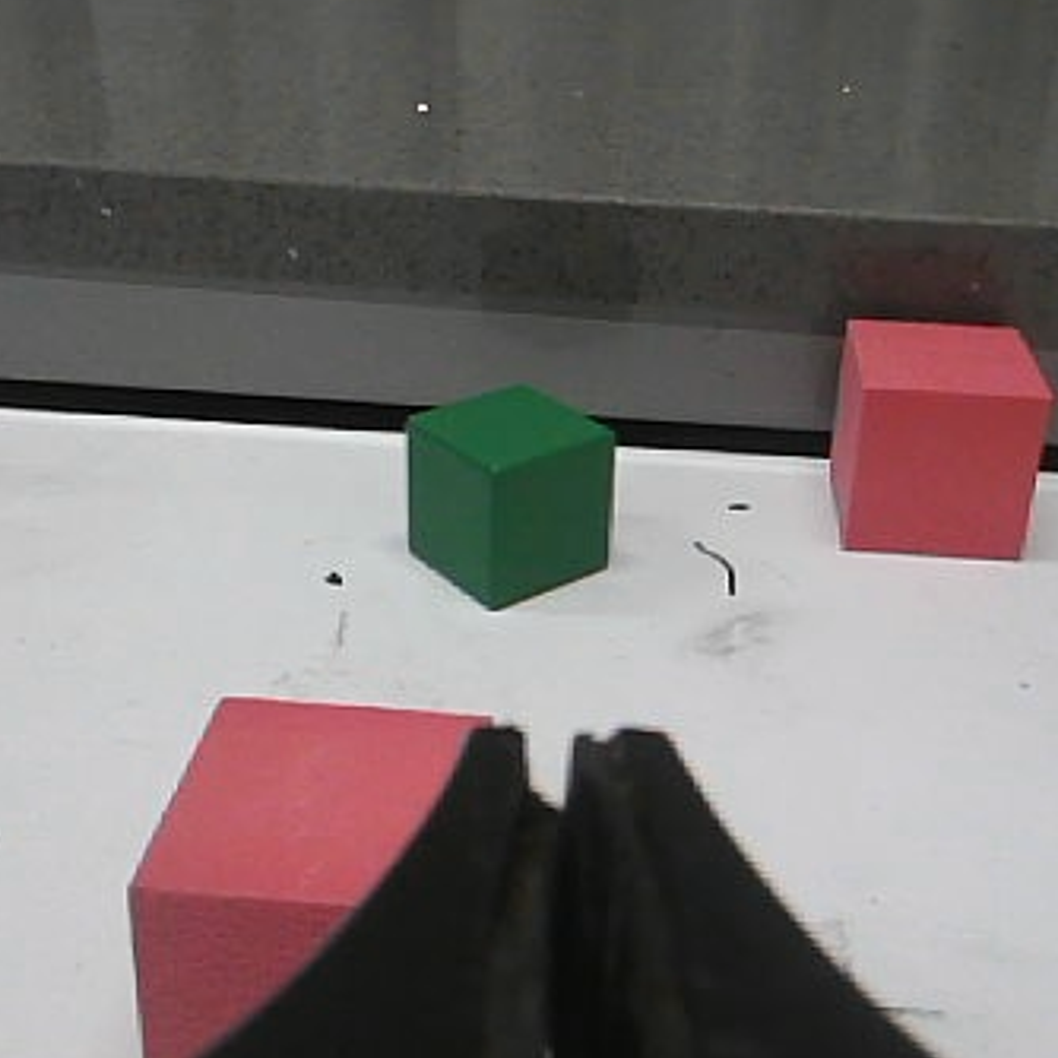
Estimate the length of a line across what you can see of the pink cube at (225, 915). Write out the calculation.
Real span ≈ 7.5 cm
Edges: (143, 1046), (357, 708)
Apparent span = √((357 - 143)² + (1046 - 708)²) = 400 px
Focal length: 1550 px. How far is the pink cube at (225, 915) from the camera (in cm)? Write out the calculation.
Distance from the camera = focal length × real span / apparent span = 1550 × 7.5 / 400 = 29.1 cm
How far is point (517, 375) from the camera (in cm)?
57.7
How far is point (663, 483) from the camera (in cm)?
55.6
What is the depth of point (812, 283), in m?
0.551
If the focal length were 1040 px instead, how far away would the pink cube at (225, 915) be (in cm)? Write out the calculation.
Distance from the camera = focal length × real span / apparent span = 1040 × 7.5 / 400 = 19.5 cm
